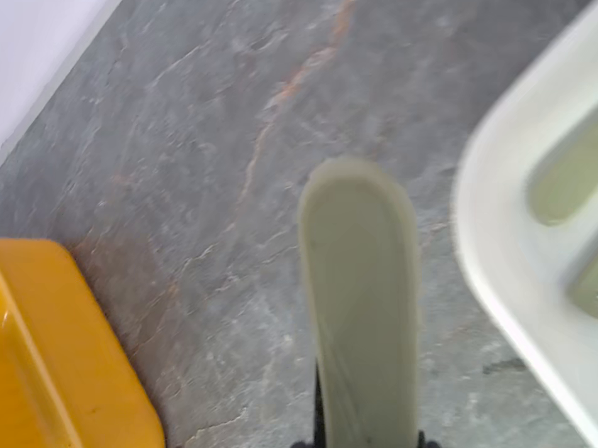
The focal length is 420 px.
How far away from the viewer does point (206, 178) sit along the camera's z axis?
304 mm

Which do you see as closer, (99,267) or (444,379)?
(444,379)

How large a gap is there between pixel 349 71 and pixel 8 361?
0.385 meters

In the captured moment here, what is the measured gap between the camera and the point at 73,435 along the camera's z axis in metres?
0.283

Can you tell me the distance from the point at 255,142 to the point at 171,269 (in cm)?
11.3

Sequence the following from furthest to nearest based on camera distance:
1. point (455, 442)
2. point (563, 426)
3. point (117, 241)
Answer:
1. point (117, 241)
2. point (455, 442)
3. point (563, 426)

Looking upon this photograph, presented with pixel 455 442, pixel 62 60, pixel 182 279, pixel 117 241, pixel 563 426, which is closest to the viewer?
pixel 563 426

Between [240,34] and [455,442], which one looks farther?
[240,34]

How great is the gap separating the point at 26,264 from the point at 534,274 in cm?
34.6

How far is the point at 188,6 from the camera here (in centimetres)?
31.0

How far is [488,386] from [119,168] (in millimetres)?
303

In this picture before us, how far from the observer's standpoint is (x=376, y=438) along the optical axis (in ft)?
0.269

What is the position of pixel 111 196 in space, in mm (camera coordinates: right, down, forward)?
(-145, -20, 361)

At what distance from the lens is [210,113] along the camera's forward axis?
0.301 meters

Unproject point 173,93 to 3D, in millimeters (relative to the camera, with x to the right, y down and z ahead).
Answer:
(-87, -87, 321)

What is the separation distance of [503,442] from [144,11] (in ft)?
1.169

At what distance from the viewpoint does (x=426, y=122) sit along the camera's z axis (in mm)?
217

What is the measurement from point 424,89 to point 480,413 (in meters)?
0.160

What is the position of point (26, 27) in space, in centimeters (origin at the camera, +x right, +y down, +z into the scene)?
(-21.4, -14.7, 37.6)

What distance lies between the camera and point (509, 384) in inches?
7.73

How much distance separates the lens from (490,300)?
0.142 meters

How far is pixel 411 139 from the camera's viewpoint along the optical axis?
0.222m
